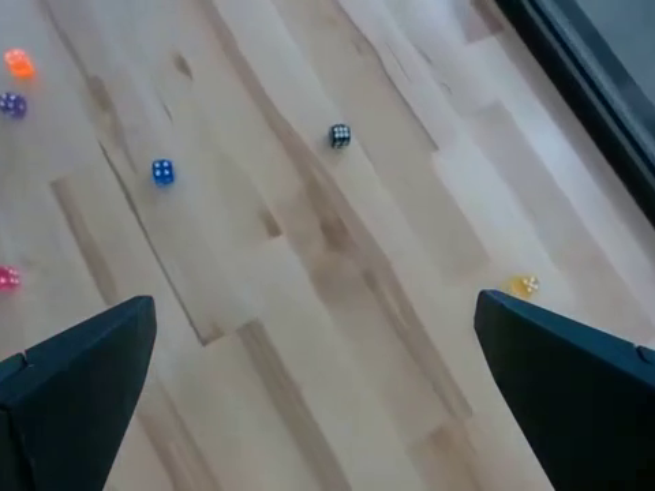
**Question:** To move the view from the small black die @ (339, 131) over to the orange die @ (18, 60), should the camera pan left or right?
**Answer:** left

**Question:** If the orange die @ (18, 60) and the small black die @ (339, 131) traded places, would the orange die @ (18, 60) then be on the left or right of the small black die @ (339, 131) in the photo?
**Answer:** right

